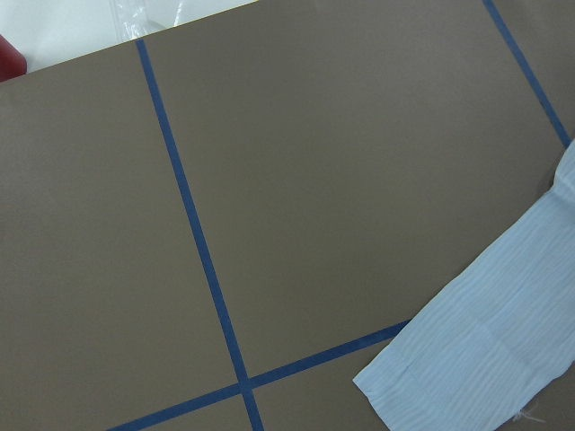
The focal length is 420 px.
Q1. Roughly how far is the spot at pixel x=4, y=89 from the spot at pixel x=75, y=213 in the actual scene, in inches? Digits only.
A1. 6.7

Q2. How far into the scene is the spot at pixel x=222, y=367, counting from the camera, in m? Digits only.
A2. 0.394

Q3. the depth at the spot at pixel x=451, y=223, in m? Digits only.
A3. 0.421

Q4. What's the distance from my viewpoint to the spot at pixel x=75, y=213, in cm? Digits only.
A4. 42.6

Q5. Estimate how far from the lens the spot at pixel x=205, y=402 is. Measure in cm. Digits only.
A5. 38.7

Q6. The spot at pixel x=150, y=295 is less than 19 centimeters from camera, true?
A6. no

